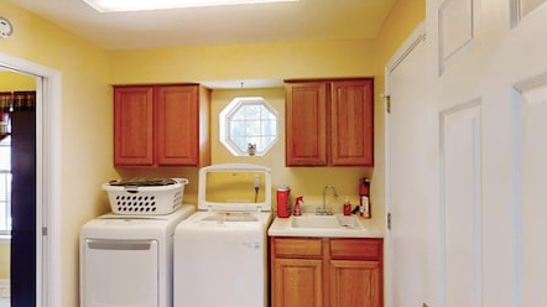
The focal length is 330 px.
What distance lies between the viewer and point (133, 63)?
2920mm

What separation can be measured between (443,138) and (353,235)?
5.22 feet

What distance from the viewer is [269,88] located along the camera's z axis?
3086 mm

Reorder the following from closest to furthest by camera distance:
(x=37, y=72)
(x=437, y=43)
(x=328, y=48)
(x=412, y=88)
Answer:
(x=437, y=43), (x=412, y=88), (x=37, y=72), (x=328, y=48)

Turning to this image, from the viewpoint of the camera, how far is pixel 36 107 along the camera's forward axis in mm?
2348

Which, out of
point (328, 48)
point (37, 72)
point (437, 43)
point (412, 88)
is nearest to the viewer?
point (437, 43)

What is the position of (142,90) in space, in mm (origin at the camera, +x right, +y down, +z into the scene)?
(-1124, -544, 2872)

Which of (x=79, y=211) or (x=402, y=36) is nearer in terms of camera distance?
(x=402, y=36)

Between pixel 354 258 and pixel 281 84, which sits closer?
pixel 354 258

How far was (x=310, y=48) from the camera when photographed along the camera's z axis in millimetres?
2699

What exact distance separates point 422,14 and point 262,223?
1.71 metres

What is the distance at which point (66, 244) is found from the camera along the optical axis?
7.96 feet

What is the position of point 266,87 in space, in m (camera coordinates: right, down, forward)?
(-0.06, -0.62, 3.07)

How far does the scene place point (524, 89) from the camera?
0.51m

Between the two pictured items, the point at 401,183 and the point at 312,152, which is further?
the point at 312,152

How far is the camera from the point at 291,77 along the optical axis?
2719 mm

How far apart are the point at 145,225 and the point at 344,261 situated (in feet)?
4.81

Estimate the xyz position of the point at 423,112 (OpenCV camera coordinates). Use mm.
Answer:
(677, -187, 1443)

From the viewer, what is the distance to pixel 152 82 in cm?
288

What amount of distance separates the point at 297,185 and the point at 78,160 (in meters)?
1.78

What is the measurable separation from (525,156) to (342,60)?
2314 millimetres

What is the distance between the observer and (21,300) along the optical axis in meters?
2.42

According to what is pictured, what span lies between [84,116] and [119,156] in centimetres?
46
